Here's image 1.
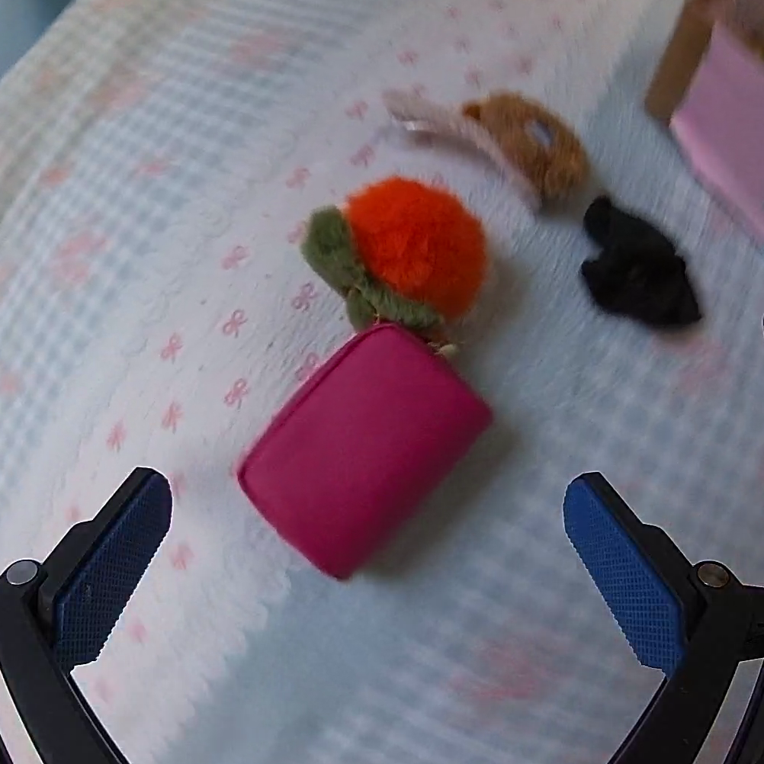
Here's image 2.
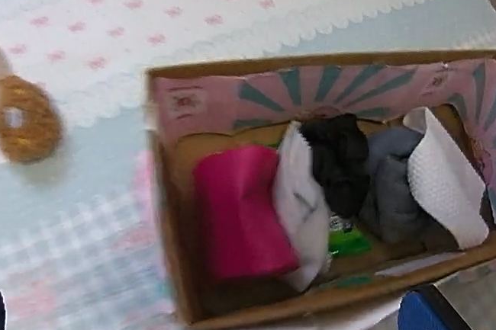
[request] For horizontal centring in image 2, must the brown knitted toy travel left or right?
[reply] Right.
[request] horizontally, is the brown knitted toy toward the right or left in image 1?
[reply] Right.
